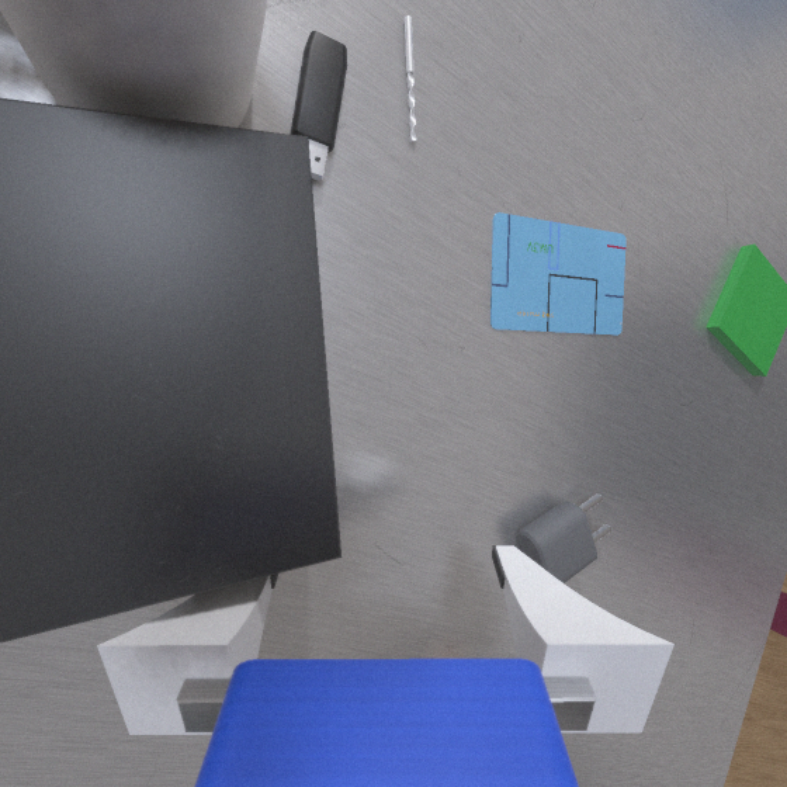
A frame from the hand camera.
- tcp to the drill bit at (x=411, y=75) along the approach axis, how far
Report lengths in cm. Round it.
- roughly 10 cm
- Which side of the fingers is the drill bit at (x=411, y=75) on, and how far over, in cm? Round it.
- 1 cm to the right
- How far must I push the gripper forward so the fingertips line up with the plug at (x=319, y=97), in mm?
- roughly 69 mm
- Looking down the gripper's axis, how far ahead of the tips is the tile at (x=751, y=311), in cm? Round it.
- roughly 15 cm
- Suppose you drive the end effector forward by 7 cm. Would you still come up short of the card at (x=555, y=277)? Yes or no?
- yes
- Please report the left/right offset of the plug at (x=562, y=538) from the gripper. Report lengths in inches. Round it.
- 3 in to the right
